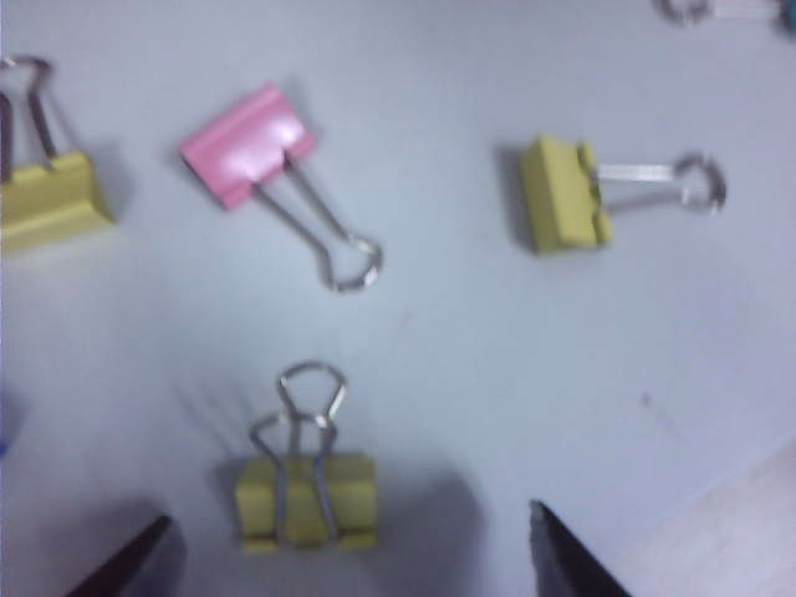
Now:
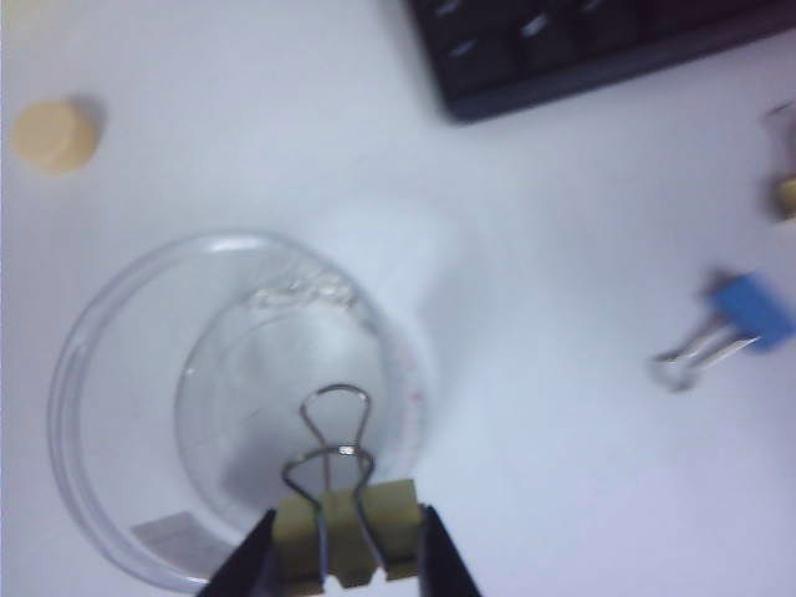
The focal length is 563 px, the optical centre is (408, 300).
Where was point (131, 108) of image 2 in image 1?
out of view
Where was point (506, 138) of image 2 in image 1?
out of view
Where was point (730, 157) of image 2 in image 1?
out of view
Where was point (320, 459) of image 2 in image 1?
moved
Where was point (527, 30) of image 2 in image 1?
out of view
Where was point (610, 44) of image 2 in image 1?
out of view
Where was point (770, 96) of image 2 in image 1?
out of view
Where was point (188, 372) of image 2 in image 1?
out of view
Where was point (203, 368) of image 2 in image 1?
out of view
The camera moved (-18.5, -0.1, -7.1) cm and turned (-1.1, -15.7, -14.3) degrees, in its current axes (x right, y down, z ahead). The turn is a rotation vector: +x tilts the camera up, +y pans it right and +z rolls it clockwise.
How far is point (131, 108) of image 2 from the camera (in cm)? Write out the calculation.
Same point in image 1: out of view, so can't triangulate
Depth by eye ≈ 25.7 cm
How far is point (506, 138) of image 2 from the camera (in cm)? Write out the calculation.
Same point in image 1: out of view, so can't triangulate
Depth by eye ≈ 22.8 cm
